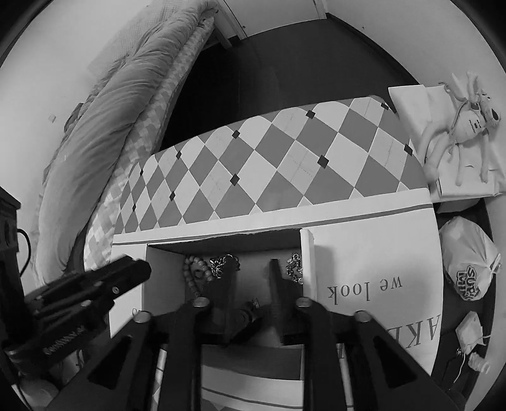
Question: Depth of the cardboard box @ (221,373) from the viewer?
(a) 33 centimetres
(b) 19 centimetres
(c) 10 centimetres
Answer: b

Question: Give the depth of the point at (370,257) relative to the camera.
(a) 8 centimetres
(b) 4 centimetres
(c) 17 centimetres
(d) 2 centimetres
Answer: c

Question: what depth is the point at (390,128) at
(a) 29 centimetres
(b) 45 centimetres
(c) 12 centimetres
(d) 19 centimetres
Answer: d

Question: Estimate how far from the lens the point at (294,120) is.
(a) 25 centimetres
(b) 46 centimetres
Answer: a

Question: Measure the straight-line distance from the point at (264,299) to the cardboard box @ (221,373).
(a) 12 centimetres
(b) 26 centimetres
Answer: a

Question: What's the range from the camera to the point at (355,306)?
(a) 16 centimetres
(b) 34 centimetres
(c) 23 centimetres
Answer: a

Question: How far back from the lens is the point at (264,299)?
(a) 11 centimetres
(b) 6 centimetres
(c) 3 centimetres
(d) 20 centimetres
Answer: d

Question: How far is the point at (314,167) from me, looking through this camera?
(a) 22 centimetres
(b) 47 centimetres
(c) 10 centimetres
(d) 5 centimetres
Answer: a

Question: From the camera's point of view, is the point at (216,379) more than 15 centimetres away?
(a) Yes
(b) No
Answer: a

